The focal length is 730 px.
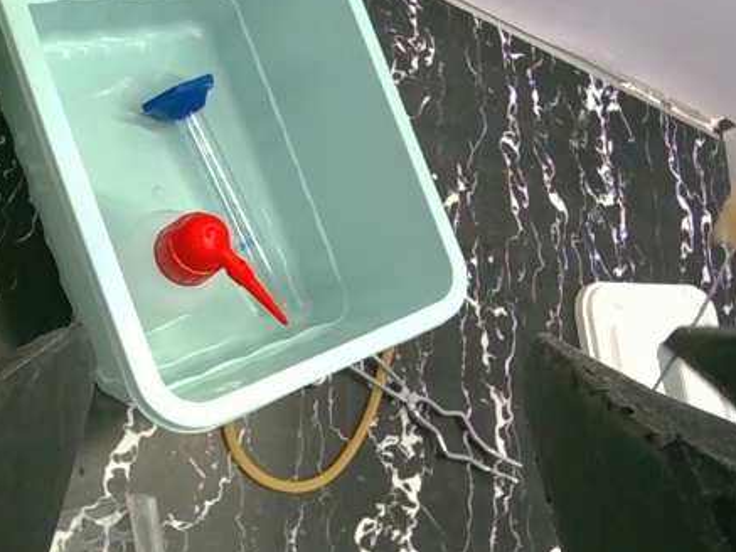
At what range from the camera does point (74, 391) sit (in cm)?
13.7

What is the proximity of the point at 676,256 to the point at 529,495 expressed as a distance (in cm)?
36.0

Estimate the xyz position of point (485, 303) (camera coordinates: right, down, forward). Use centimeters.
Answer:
(10.2, 2.4, 65.1)

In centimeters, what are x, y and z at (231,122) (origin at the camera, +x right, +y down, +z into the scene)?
(-10.2, -11.5, 53.4)

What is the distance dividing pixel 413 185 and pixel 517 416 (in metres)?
0.283

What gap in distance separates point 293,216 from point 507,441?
10.63 inches

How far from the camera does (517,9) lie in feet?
2.487

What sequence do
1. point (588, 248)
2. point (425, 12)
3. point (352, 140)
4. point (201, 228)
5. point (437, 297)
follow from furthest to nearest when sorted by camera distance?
point (588, 248)
point (425, 12)
point (352, 140)
point (437, 297)
point (201, 228)

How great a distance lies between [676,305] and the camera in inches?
31.32

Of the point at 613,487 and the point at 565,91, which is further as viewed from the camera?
the point at 565,91

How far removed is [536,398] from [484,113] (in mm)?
598

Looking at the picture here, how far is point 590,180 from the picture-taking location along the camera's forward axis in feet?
2.560

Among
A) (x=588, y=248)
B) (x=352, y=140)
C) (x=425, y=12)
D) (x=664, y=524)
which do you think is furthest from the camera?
(x=588, y=248)

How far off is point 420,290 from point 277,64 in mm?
193

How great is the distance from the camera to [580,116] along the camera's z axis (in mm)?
798

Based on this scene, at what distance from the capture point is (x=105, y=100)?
480mm

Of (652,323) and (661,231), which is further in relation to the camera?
(661,231)

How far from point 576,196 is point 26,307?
547 mm

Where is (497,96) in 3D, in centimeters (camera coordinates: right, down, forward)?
(12.7, -17.8, 72.7)

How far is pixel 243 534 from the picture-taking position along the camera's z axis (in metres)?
0.476

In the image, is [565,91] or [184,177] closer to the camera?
[184,177]

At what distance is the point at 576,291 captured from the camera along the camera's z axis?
726 mm

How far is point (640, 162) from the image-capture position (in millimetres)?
841
